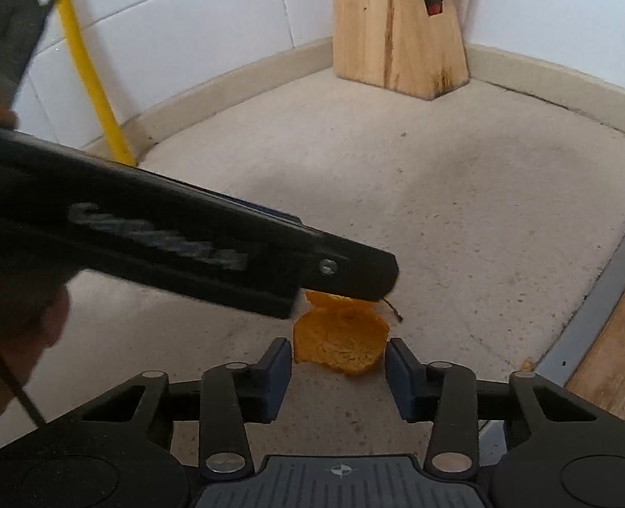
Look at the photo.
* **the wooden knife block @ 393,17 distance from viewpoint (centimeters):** 32.5
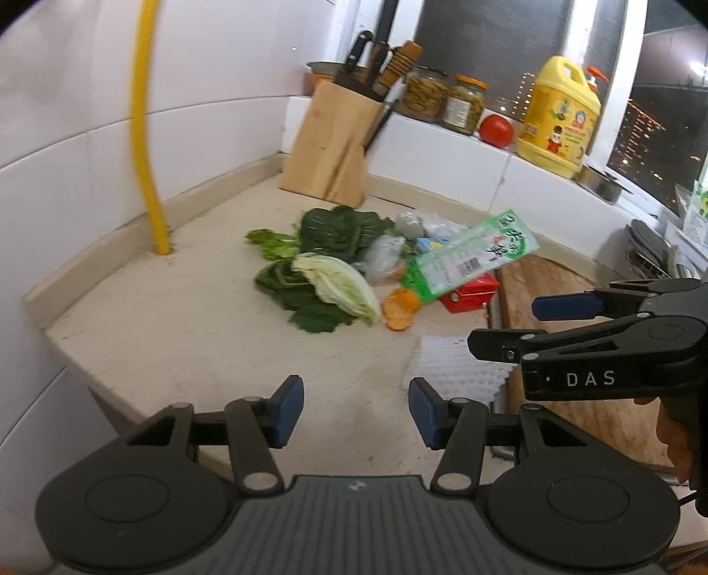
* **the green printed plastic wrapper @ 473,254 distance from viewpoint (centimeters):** 35.4
